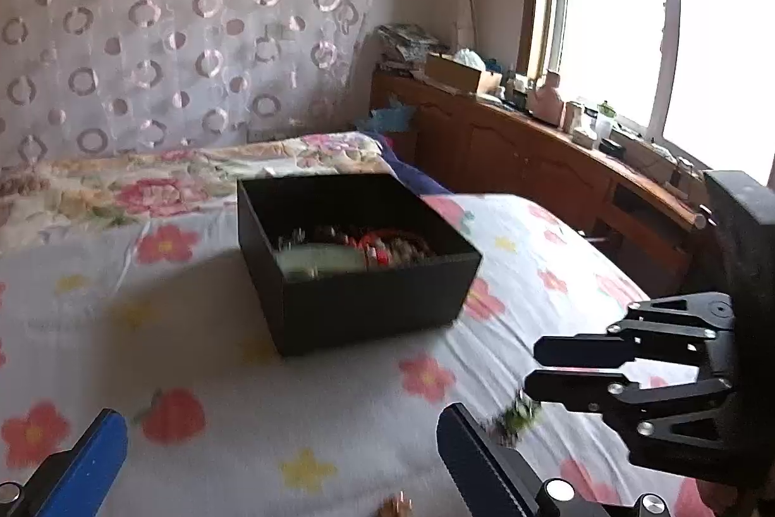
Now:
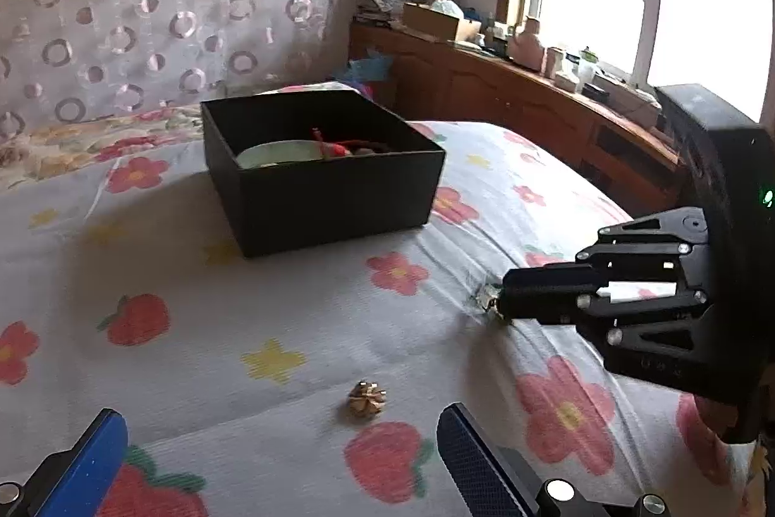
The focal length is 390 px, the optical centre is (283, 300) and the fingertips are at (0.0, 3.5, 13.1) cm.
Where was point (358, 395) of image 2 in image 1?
[387, 507]
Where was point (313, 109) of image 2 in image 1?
[350, 193]
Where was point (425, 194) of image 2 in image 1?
[457, 295]
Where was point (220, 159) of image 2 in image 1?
[257, 246]
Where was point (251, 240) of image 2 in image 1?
[287, 343]
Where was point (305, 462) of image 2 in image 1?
out of view
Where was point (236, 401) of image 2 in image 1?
[271, 509]
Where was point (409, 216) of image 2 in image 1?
[440, 314]
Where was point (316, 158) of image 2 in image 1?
[358, 267]
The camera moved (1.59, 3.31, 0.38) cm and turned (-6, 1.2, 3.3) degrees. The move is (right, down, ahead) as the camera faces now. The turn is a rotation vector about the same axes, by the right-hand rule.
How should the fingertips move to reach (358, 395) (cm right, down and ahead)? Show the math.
In image 1: (387, 507)
Lens distortion: too large to triangulate
Depth by eye ~ 15.6 cm
Right of the camera = (x - centre x) * depth / focal length = (358 - 283) * 15.6 / 390 = 3.0 cm
Down from the camera = (y - centre y) * depth / focal length = (395 - 300) * 15.6 / 390 = 3.8 cm
From the fingertips = (right, down, depth) - fingertips = (3.0, 3.8, 15.6) - (0.0, 3.5, 13.1) = (3.0, 0.3, 2.5) cm
Between the fingers? no
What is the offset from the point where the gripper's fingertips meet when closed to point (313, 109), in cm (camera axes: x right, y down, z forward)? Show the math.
In image 1: (350, 193)
Lens distortion: too large to triangulate
Depth by eye ~ 28.4 cm
Right of the camera ~ 2.5 cm
Down from the camera ~ -15.3 cm
From the fingertips = (right, down, depth) - fingertips = (2.5, -15.3, 28.4) - (0.0, 3.5, 13.1) = (2.5, -18.8, 15.3) cm
Between the fingers? no
